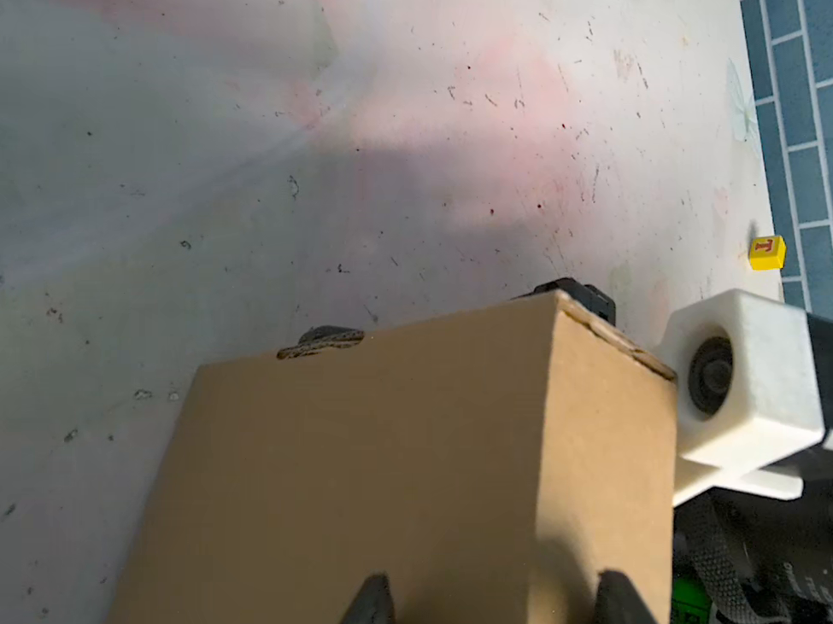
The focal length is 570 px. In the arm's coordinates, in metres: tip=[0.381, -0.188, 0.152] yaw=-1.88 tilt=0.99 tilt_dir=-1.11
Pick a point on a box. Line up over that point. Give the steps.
Box: at (454, 452)
Going straight down, the gripper lands at: (486, 601)
Error right in the picture: about 0.003 m
Error up in the picture: about 0.021 m
Picture right, in the arm's axes = (cos(yaw), sin(yaw)) = (cos(-1.88), sin(-1.88)) = (-0.304, -0.953)
Picture up, in the arm's axes = (-sin(yaw), cos(yaw)) = (0.953, -0.304)
Move = error right * picture right + error up * picture up = 0.003 * (-0.304, -0.953) + 0.021 * (0.953, -0.304) = (0.019, -0.009) m
New position = tip + move = (0.381, -0.188) + (0.019, -0.009) = (0.400, -0.197) m
Distance to move = sqrt(0.019^2 + (-0.009)^2) = 0.021 m
Lined up to begin with (within 0.02 m)? 0.021 >= 0.02, so no
